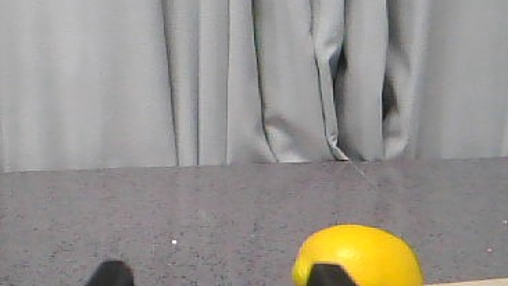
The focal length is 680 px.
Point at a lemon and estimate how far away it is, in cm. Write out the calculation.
Location: (379, 260)
Opposite edges: (301, 250), (422, 284)
Size in the image = sqrt((422 - 301)^2 + (284 - 250)^2) = 126 px
True size: about 7.9 cm
Depth = focal length * true size / size in the image = 680 * 7.9 / 126 = 42.6 cm
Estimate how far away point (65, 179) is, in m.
0.74
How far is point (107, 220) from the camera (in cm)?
64.5
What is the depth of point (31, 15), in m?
0.75
